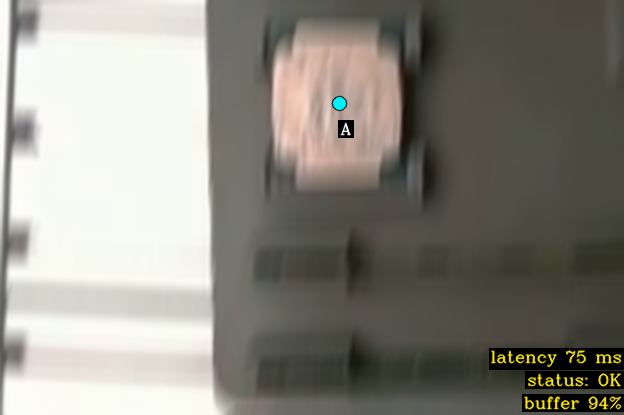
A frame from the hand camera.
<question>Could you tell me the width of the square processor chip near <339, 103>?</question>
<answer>0.043 meters</answer>
